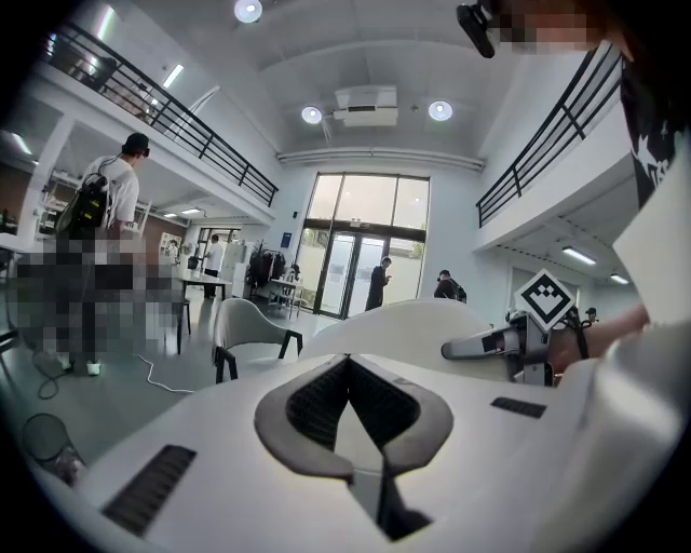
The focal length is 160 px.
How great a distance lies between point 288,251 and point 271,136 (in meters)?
3.51

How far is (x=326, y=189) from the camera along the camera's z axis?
181.98 inches

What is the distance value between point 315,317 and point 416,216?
372.2cm

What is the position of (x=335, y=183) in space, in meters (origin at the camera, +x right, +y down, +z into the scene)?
(-0.289, -2.826, 4.595)

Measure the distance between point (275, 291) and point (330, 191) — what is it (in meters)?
3.26

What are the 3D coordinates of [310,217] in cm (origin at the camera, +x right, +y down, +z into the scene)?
(-100.9, -170.4, 460.2)

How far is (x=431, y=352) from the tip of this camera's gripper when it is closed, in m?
0.16

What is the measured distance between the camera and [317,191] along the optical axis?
15.300 feet

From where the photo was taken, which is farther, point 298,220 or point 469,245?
point 298,220

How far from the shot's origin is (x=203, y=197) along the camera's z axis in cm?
299.9

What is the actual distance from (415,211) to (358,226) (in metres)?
1.59

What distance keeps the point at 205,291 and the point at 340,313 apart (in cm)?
345.0

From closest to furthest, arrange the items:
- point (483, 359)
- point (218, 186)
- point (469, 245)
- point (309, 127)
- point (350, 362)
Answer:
point (350, 362), point (483, 359), point (218, 186), point (469, 245), point (309, 127)

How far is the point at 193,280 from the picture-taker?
4.110 feet

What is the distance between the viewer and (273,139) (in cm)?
380.2

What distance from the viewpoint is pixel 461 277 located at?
3.43 meters

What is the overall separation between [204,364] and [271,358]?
2.884 feet

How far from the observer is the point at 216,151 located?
2555 millimetres

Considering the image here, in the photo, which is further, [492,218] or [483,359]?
[492,218]

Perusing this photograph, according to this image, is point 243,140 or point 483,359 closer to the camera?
point 483,359

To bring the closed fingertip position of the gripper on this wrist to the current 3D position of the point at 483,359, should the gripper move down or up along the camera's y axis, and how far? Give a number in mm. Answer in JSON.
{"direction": "down", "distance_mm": 60}

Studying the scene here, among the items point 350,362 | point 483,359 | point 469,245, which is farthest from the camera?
point 469,245

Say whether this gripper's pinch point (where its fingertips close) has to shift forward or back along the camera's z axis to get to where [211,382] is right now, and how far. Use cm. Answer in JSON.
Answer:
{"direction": "forward", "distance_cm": 80.6}

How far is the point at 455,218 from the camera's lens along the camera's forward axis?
3.58 meters

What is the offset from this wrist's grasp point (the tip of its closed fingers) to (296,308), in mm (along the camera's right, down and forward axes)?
(-1233, 785, 3893)

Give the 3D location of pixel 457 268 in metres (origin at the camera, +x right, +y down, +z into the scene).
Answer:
(2.706, -0.168, 3.475)

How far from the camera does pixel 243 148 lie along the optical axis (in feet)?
10.42
